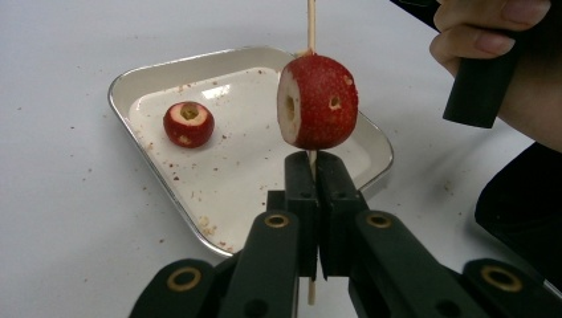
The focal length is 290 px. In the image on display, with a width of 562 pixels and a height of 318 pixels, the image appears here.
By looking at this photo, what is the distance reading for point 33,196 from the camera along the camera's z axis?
13.9cm

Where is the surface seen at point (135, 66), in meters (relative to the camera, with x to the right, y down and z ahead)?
(-0.111, -0.070, 0.217)

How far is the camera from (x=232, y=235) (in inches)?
5.89

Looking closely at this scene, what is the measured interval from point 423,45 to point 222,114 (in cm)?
32.8

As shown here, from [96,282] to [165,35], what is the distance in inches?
8.25

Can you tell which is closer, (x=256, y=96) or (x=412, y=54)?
(x=256, y=96)

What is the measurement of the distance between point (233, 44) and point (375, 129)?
15.6 cm

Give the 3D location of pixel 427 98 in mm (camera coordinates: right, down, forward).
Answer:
(154, -64, 302)

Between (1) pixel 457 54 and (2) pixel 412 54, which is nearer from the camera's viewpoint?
(1) pixel 457 54

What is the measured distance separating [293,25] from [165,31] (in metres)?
0.145

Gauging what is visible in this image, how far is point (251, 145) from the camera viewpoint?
0.192 metres

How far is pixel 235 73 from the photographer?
0.239 metres

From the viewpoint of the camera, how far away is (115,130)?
176 mm

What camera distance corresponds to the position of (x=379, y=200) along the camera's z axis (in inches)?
7.64

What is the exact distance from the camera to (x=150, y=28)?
254 millimetres

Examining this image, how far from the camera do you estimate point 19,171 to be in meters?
0.145

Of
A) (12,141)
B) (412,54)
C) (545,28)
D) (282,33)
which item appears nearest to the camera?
(545,28)

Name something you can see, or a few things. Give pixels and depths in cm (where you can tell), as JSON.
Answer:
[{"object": "skewer", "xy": [309, 25]}, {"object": "tray", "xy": [137, 80], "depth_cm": 18.9}]
